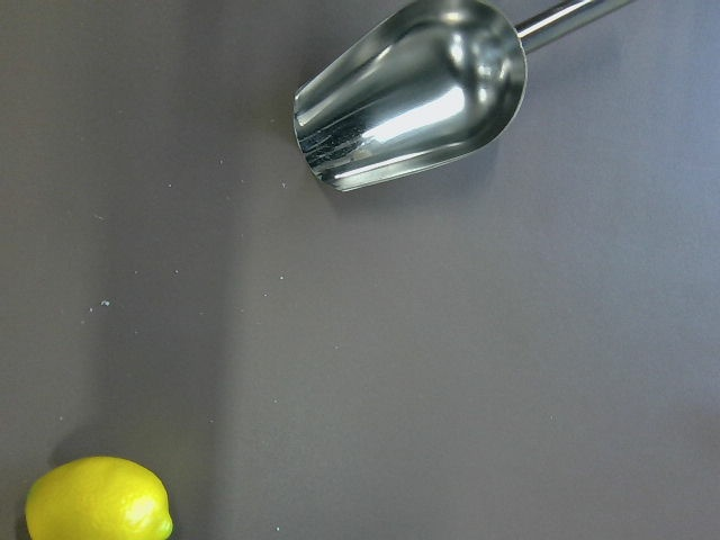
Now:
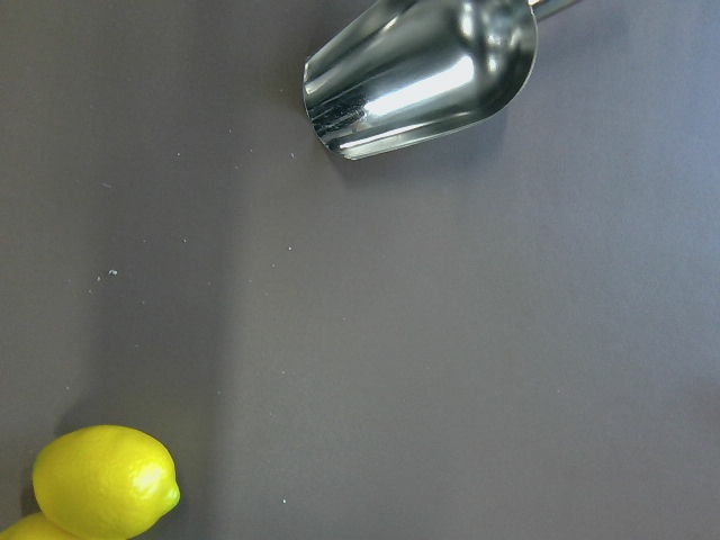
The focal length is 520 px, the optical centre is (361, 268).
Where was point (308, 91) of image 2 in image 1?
[301, 122]
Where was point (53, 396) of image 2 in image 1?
[46, 426]
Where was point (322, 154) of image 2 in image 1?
[313, 184]
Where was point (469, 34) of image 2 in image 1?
[460, 64]
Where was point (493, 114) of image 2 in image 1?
[483, 145]
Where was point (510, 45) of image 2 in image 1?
[500, 75]
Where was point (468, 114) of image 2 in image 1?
[459, 145]
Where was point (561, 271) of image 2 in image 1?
[554, 298]
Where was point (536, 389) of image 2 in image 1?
[529, 416]
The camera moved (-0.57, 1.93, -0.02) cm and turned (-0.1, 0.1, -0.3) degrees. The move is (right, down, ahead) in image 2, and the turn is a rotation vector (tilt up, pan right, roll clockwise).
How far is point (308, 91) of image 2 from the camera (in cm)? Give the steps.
Match in image 1: (301, 122)
Lens distortion: small
Without the rotation = (301, 122) rotated by (0.1, -0.1, 0.3) degrees = (301, 121)
Parallax in y = 121 - 91 = 30 px
Pixels from centre = 121 - 268 = -147 px
Depth = (focal length × move down - pixels from centre × move ahead) / parallax = (520 × 1.93 - (-147) × (-0.02)) / 30 = (1003.6 - 2.94) / 30 = 1000.66 / 30 = 33.4 cm
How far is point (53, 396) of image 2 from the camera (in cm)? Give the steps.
Match in image 1: (46, 426)
Lens distortion: small
Without the rotation = (46, 426) rotated by (0.1, -0.1, 0.3) degrees = (44, 424)
Parallax in y = 424 - 396 = 28 px
Pixels from centre = 424 - 268 = 156 px
Depth = (focal length × move down - pixels from centre × move ahead) / parallax = (520 × 1.93 - 156 × (-0.02)) / 28 = (1003.6 - (-3.12)) / 28 = 1006.72 / 28 = 36.0 cm
